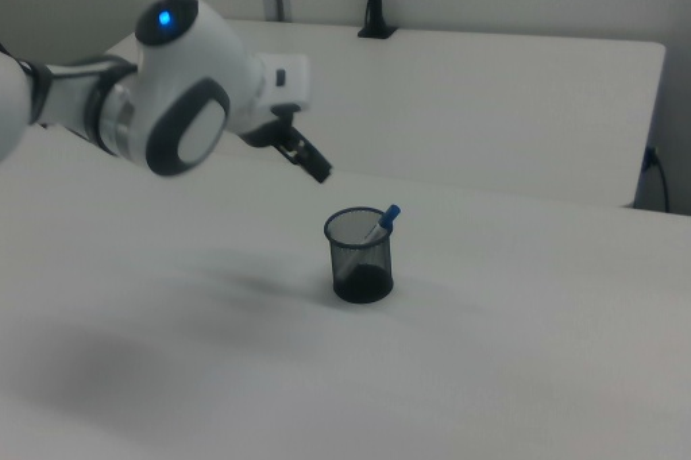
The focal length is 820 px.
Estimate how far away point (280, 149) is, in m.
1.008
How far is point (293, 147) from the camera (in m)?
0.985
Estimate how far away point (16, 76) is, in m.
0.662
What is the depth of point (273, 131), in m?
0.956
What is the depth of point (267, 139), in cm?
96.3
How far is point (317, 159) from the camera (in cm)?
98.7
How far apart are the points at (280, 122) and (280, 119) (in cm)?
0.4
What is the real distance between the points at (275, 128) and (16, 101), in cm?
36.8
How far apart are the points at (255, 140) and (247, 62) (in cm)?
12.0
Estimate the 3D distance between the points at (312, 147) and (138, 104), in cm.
24.3
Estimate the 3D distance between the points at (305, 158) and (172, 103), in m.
0.221
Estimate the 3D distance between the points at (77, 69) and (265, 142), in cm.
23.5
